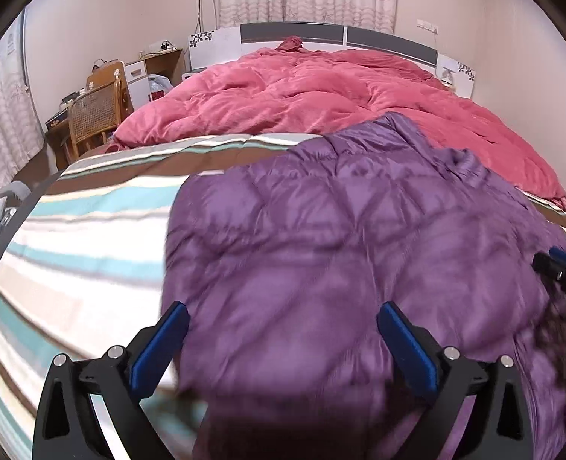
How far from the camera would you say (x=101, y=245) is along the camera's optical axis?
0.637 ft

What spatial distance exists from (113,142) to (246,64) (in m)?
0.586

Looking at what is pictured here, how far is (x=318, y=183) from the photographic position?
0.703 ft

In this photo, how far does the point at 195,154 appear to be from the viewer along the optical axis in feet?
0.995

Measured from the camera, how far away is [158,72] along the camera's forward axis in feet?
5.334

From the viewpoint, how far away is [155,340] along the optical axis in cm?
7.4

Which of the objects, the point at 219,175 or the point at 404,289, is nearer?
the point at 404,289

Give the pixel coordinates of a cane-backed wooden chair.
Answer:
[93,112]

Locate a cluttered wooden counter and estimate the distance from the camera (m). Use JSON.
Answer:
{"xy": [166, 59], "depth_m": 1.606}

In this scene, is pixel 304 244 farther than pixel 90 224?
No

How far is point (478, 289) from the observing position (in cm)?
12.7

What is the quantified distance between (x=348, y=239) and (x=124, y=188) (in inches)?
11.35

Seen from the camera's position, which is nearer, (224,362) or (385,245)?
(224,362)

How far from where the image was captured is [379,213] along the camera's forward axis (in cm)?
19.3

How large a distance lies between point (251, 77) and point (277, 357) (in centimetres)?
77.8

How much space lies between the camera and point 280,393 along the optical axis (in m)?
0.101

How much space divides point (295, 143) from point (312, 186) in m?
0.132

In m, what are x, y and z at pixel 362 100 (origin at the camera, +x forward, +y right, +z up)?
(0.577, 0.231, 0.383)

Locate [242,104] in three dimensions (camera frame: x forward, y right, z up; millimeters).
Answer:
(480, -93, 296)
